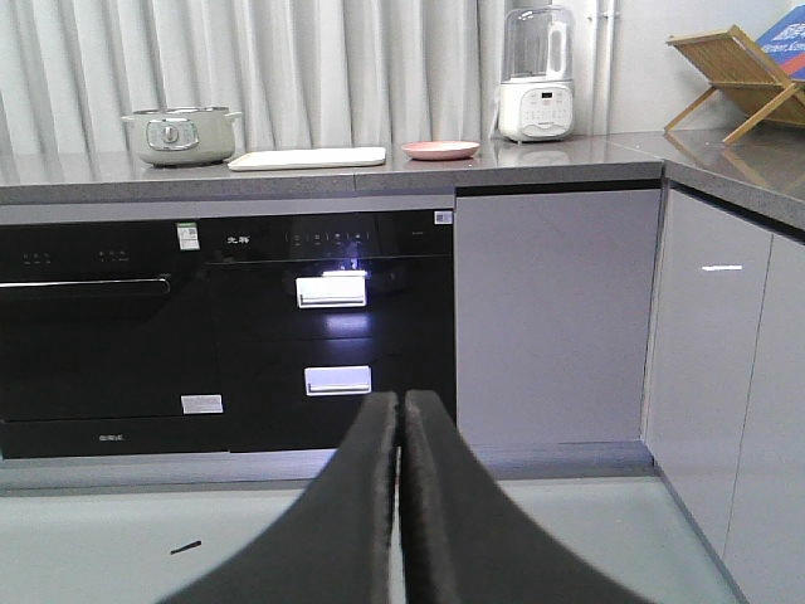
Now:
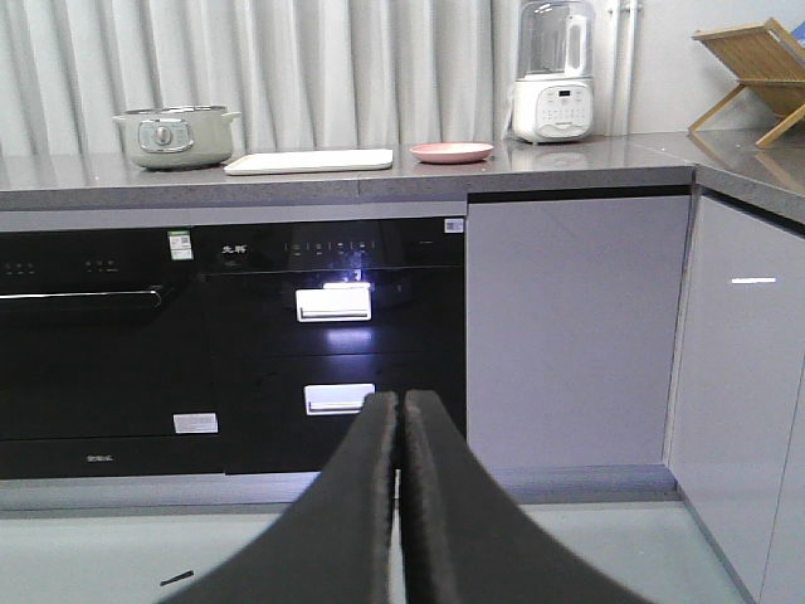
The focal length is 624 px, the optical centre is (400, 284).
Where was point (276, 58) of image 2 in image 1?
[274, 61]
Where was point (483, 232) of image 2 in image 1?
[470, 223]
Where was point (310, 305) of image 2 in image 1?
[309, 292]
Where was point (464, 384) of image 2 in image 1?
[454, 366]
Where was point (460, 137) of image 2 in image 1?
[450, 136]
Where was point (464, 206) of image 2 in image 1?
[453, 200]
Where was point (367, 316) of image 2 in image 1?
[363, 302]
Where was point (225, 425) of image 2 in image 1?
[230, 406]
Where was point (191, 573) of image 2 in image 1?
[199, 543]
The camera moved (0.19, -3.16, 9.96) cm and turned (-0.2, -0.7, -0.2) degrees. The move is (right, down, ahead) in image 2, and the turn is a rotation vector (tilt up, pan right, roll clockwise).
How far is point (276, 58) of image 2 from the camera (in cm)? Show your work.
In image 1: (274, 61)
Lens distortion: small
With the camera's turn undone = (274, 61) rotated by (0.2, 0.7, 0.2) degrees = (283, 59)
Shift in x = 283 - 276 = 7 px, too small to triangulate
Depth by eye ≈ 181.9 cm
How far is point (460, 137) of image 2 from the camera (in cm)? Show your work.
In image 1: (450, 136)
Lens distortion: small
With the camera's turn undone = (450, 136) rotated by (0.2, 0.7, 0.2) degrees = (458, 134)
Shift in y = 134 - 137 = -3 px, too small to triangulate
Depth by eye ≈ 187.1 cm
